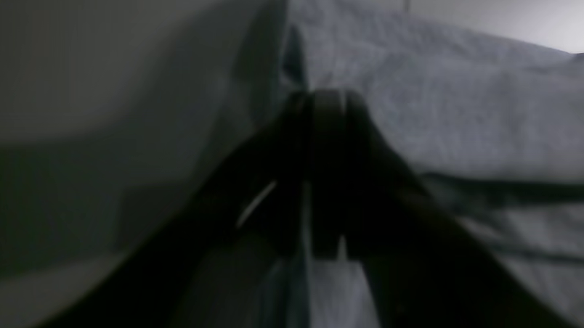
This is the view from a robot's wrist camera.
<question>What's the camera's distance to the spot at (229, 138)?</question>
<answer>approx. 17.8cm</answer>
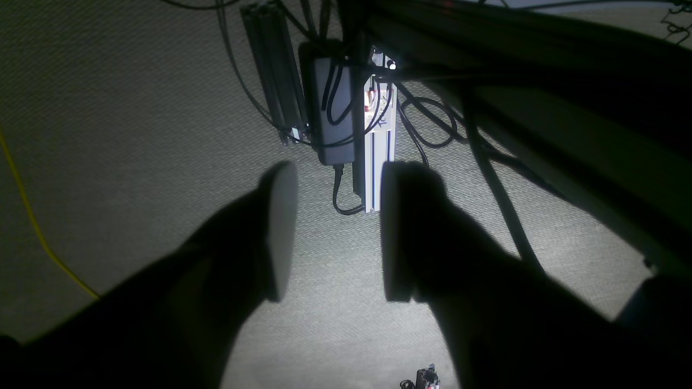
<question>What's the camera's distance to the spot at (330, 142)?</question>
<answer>approx. 58.7cm</answer>
